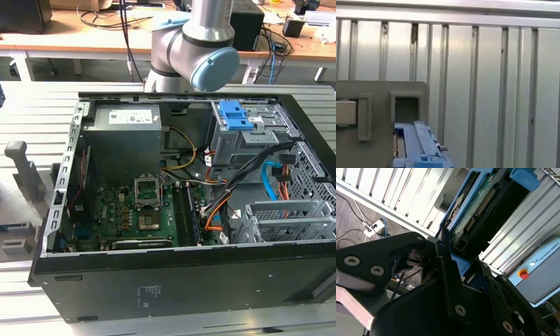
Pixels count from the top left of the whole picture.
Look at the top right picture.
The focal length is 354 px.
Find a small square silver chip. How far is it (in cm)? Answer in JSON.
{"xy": [341, 113], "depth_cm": 44.4}
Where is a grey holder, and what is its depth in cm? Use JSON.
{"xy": [344, 149], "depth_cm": 45.2}
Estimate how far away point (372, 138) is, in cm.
45.2
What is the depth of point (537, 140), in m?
0.466
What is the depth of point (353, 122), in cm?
44.7
